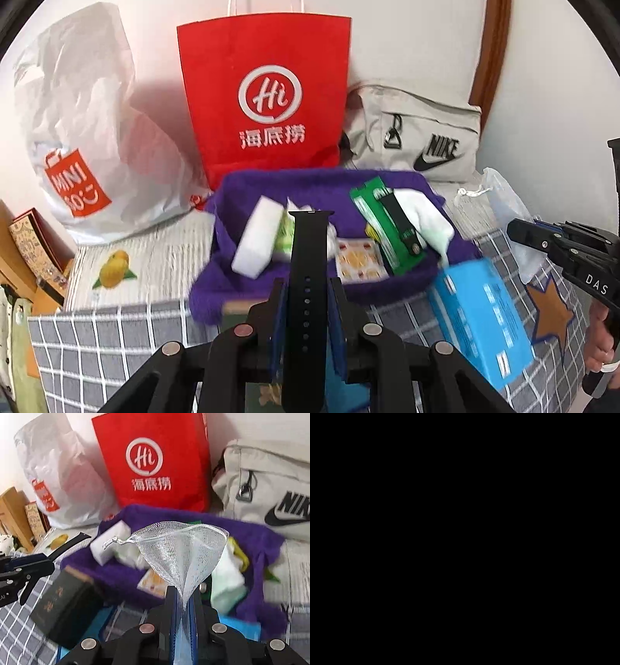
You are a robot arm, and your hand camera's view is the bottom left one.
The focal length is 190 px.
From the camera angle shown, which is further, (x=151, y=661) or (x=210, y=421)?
(x=210, y=421)

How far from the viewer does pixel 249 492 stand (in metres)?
0.314

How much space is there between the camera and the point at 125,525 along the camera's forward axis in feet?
1.197

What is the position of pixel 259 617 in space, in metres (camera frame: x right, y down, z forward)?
(0.130, 0.101, 0.195)

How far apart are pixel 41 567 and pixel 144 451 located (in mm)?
290

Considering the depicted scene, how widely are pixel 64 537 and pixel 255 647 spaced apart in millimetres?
536

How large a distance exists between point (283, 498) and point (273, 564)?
4.85 inches

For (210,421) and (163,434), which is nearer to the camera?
(163,434)

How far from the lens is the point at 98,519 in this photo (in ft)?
1.589

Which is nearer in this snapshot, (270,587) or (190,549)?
(190,549)

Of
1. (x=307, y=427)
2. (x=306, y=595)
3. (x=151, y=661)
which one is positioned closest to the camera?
(x=151, y=661)

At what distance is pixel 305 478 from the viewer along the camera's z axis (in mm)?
246

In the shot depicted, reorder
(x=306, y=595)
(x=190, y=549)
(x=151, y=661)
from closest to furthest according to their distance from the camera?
(x=151, y=661) → (x=190, y=549) → (x=306, y=595)

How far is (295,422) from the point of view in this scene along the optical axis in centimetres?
28.4

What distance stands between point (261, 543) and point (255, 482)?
117 millimetres

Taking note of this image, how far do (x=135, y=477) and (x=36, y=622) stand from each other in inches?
13.88

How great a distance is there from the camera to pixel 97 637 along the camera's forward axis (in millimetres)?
257

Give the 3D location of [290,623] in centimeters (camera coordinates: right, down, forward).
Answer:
(18.3, 11.8, 18.9)

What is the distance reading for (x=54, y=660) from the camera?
0.232 metres

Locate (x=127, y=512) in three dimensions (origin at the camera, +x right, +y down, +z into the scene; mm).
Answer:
(-69, -66, 458)

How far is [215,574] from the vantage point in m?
0.238

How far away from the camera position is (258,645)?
63 mm

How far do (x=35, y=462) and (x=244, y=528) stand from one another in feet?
1.645
